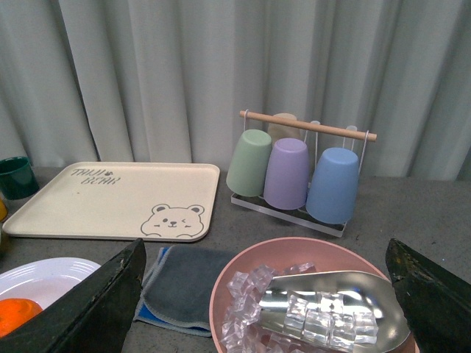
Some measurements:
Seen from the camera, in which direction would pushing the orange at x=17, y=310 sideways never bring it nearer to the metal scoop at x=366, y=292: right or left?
Left
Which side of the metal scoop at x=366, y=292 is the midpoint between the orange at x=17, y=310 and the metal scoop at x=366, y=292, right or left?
Left
